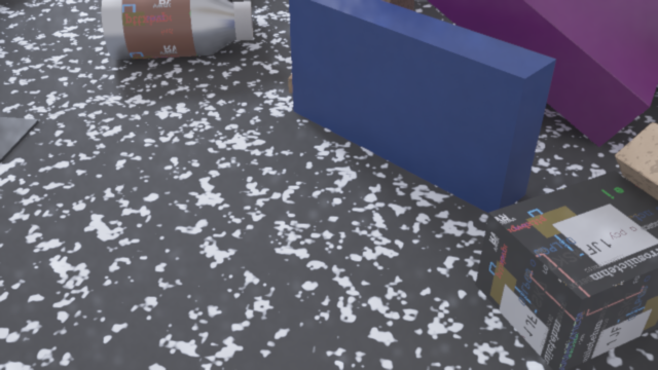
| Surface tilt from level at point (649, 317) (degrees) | 90 deg |
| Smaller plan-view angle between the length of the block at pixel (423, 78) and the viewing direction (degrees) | 45 deg |
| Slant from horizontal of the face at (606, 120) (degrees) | 90 deg |
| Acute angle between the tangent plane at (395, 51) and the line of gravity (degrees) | 0 deg |
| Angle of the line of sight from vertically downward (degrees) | 53 deg |
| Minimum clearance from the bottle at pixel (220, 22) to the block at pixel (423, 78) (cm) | 8.6 centimetres |
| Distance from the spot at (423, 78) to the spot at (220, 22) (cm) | 21.0 centimetres |
